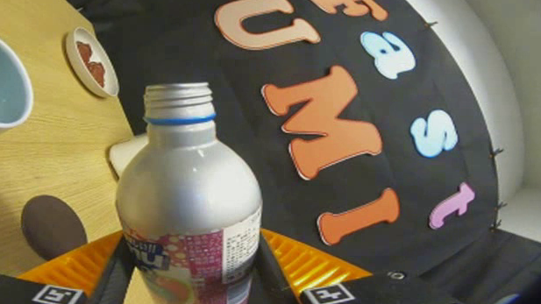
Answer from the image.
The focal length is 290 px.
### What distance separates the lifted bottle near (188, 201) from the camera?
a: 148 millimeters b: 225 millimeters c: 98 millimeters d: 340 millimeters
c

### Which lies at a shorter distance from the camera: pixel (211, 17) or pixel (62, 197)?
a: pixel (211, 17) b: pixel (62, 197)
b

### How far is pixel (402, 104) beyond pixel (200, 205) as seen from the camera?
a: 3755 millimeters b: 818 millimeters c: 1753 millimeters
b

